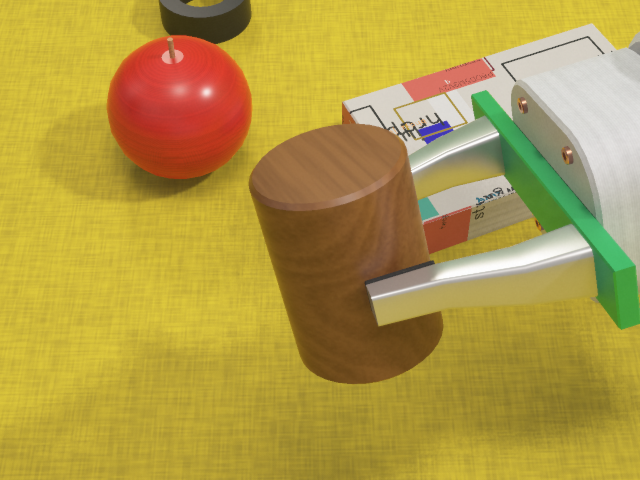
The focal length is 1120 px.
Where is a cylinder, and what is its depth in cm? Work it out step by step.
Pixel: (341, 242)
Edge pixels: (318, 129), (380, 380)
Size in the image = sqrt((380 - 318)^2 + (380 - 129)^2) = 259 px
Physical size ≈ 7.4 cm
Distance = focal length * physical size / size in the image = 1120 * 7.4 / 259 = 32.0 cm
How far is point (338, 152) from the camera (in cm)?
30.8
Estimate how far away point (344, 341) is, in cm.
31.2
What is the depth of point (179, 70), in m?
0.500
